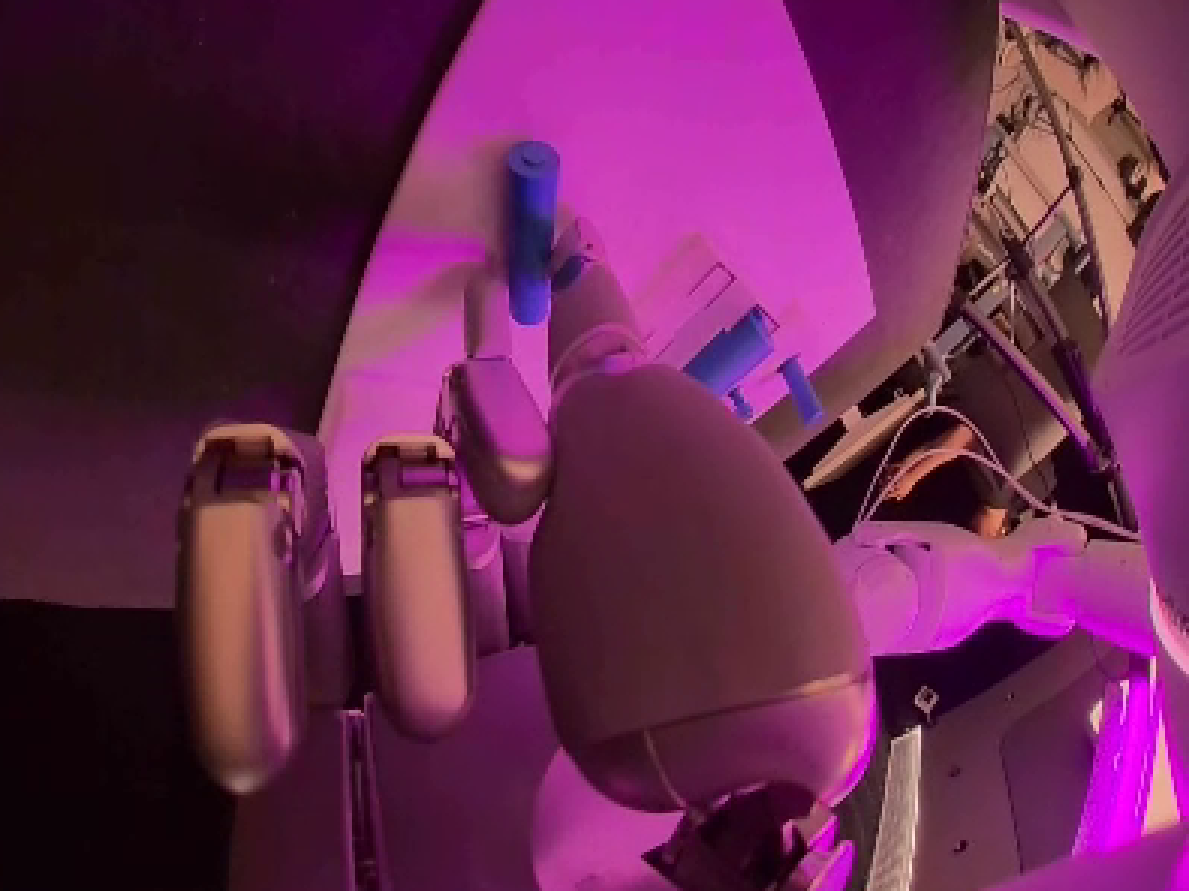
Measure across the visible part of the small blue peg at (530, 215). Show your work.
Physical span ≈ 4.9 cm
Opposite edges: (526, 323), (534, 143)
Apparent span = √((534 − 526)² + (323 − 143)²) = 180 px
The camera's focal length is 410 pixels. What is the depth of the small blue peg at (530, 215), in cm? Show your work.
Depth = focal length × physical span ÷ apparent span = 410 × 4.9 ÷ 180 = 11.2 cm
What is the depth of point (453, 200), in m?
0.107
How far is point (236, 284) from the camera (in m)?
0.097
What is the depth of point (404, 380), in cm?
15.4
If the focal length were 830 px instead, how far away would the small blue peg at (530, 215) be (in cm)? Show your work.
Depth = focal length × physical span ÷ apparent span = 830 × 4.9 ÷ 180 = 22.6 cm
